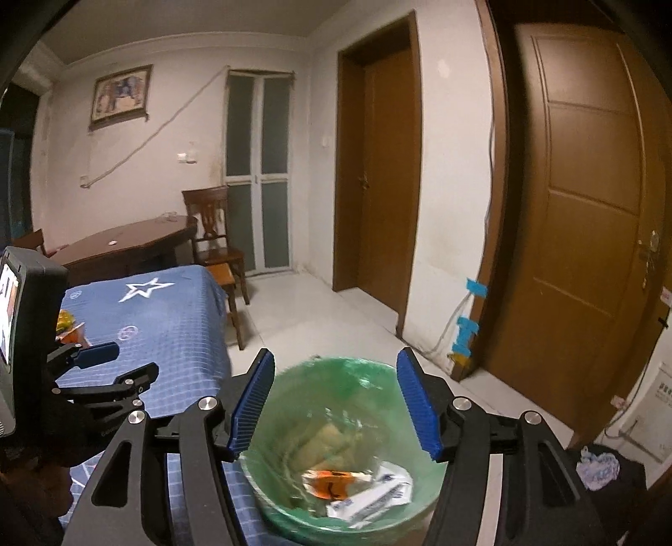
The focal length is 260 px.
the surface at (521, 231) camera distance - 1.0 meters.
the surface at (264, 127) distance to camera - 2.1 meters.
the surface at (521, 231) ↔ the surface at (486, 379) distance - 0.8 meters.
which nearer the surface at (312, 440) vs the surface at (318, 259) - The surface at (312, 440).
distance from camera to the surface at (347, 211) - 2.1 meters.
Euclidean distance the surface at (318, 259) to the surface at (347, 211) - 0.6 meters.
